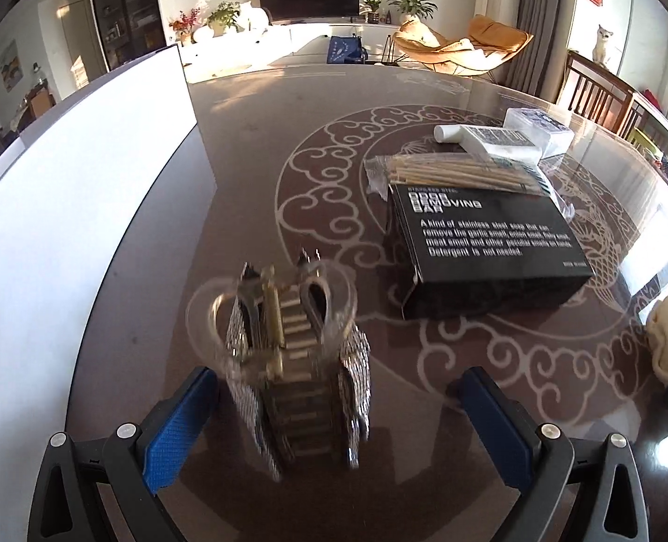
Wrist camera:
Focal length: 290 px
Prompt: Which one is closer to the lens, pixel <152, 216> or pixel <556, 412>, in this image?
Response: pixel <556, 412>

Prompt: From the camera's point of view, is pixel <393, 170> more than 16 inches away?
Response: no

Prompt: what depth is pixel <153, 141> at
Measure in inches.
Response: 7.4 inches

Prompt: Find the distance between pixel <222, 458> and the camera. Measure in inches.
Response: 3.6 inches

